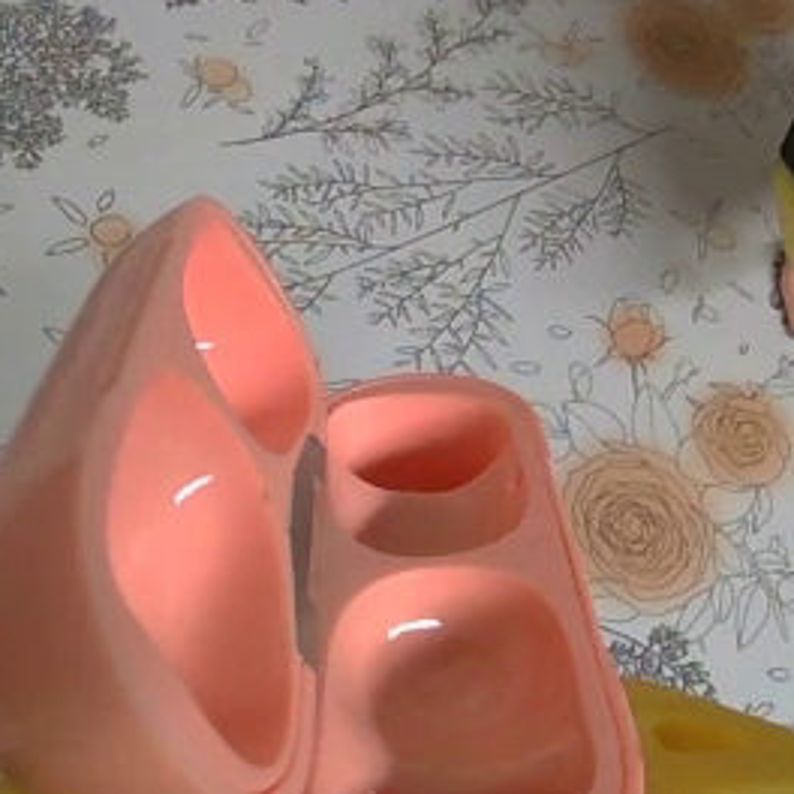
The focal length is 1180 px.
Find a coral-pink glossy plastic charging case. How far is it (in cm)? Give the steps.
Position in the image: (248, 600)
Opposite edges: (12, 442), (643, 787)
Size in pixels = √((643 - 12)² + (787 - 442)²) = 719 px
True size ≈ 4.0 cm
Distance from the camera = focal length · true size / size in pixels = 1180 · 4.0 / 719 = 6.6 cm
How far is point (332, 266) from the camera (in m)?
0.30
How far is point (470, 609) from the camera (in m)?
0.08
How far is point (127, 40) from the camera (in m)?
0.33
